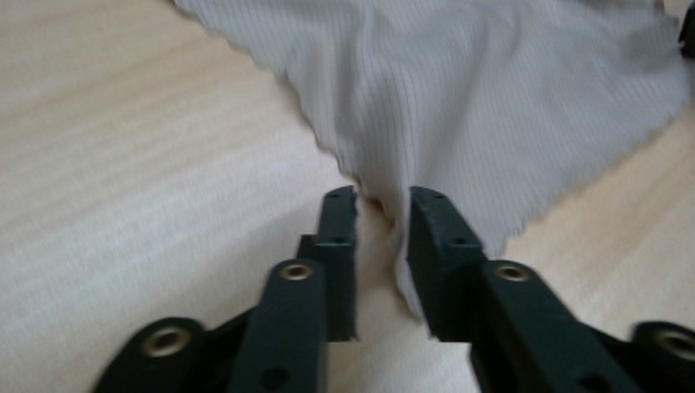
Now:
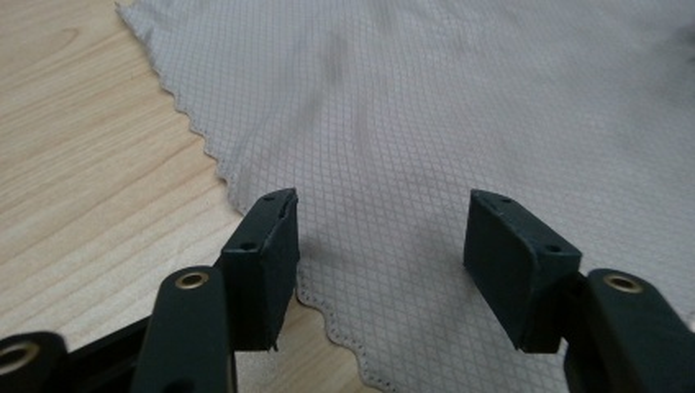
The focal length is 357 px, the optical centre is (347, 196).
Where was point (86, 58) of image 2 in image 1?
out of view
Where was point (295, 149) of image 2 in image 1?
[289, 64]
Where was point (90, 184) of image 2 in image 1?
[98, 63]
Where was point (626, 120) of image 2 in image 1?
[544, 85]
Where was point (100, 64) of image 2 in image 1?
out of view
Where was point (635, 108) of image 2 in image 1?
[551, 78]
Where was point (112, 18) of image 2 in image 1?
out of view
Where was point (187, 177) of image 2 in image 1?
[192, 71]
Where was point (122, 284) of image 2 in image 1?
[135, 149]
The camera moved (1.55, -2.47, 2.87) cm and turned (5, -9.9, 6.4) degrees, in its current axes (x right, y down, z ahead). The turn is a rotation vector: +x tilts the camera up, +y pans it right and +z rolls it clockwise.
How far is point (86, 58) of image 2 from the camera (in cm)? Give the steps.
Same point in image 1: out of view, so can't triangulate
Depth by eye ≈ 15.7 cm
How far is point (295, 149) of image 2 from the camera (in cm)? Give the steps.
Same point in image 1: (289, 64)
Lens distortion: small
Corrected for the turn = (289, 64) rotated by (-5, 9.9, -6.4) degrees = (340, 104)
Disparity in x = 340 - 295 = 45 px
Pixels from centre = 340 - 347 = -7 px
Depth = (focal length * move right - pixels from centre * move ahead) / disparity = (357 * 1.55 - (-7) * 2.87) / 45 = (553.35 - (-20.09)) / 45 = 573.44 / 45 = 12.7 cm
